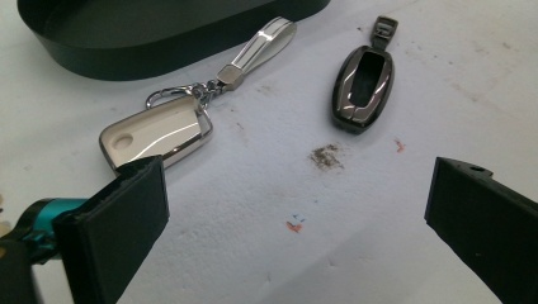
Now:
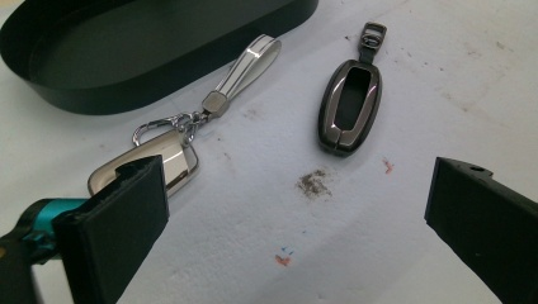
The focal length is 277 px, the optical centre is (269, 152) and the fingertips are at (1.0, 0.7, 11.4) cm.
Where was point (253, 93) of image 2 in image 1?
[267, 71]
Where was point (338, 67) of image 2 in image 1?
[351, 53]
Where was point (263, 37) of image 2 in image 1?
[278, 19]
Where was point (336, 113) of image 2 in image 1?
[350, 93]
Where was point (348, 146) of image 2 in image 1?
[361, 122]
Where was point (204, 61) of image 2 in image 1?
[221, 37]
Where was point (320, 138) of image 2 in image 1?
[333, 115]
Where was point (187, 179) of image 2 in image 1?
[199, 143]
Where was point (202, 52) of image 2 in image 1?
[219, 27]
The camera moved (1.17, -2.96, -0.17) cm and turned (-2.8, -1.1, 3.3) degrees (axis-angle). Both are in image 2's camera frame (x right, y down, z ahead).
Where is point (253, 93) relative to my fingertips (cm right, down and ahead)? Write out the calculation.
Same point in image 1: (267, 71)
Lens distortion: small
With the camera's turn undone = (267, 71) rotated by (2.8, 1.1, -3.3) degrees = (267, 56)
Parallax in y = 56 − 93 = -37 px
Pixels from centre = 56 − 152 = -96 px
Depth = (focal length × move down − pixels from centre × move ahead) ÷ parallax = (277 × (-2.96) − (-96) × (-0.17)) ÷ (-37) = (-819.92 − 16.32) ÷ (-37) = -836.24 ÷ (-37) = 22.6 cm
Right of the camera = (x − centre x) × depth ÷ focal length = (253 − 269) × 22.6 ÷ 277 = -1.3 cm
Down from the camera = (y − centre y) × depth ÷ focal length = (93 − 152) × 22.6 ÷ 277 = -4.8 cm
From the fingertips = (right, down, depth) − fingertips = (-1.3, -4.8, 22.6) − (1.0, 0.7, 11.4) = (-2.3, -5.5, 11.2) cm
Would closing now pinch that exact spot? no
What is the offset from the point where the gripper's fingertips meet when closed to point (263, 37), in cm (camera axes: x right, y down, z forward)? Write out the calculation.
Same point in image 1: (278, 19)
Lens distortion: small
With the camera's turn undone = (278, 19) rotated by (2.8, 1.1, -3.3) degrees = (275, 1)
Parallax in y = 1 − 37 = -36 px
Pixels from centre = 1 − 152 = -151 px
Depth = (focal length × move down − pixels from centre × move ahead) ÷ parallax = (277 × (-2.96) − (-151) × (-0.17)) ÷ (-36) = (-819.92 − 25.67) ÷ (-36) = -845.59 ÷ (-36) = 23.5 cm
Right of the camera = (x − centre x) × depth ÷ focal length = (263 − 269) × 23.5 ÷ 277 = -0.5 cm
Down from the camera = (y − centre y) × depth ÷ focal length = (37 − 152) × 23.5 ÷ 277 = -9.8 cm
From the fingertips = (right, down, depth) − fingertips = (-0.5, -9.8, 23.5) − (1.0, 0.7, 11.4) = (-1.5, -10.5, 12.1) cm
Would closing now pinch that exact spot? no
